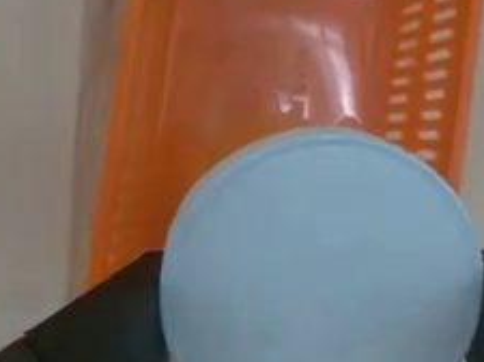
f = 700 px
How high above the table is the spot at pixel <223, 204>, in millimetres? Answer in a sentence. Measured up from the table, the spot at pixel <223, 204> is at 182 mm.
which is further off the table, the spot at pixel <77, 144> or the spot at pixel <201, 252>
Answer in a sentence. The one that's higher is the spot at pixel <201, 252>.
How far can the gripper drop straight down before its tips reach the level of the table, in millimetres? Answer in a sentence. The tool tip's height over the table is 166 mm.
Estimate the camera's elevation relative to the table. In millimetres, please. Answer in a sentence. The lens's height over the table is 273 mm.
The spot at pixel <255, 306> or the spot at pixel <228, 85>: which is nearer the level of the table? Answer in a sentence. Of the spot at pixel <255, 306> and the spot at pixel <228, 85>, the spot at pixel <228, 85> is lower.
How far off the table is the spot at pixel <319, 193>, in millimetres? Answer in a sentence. The spot at pixel <319, 193> is 184 mm above the table.
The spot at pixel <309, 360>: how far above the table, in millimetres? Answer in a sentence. The spot at pixel <309, 360> is 181 mm above the table.
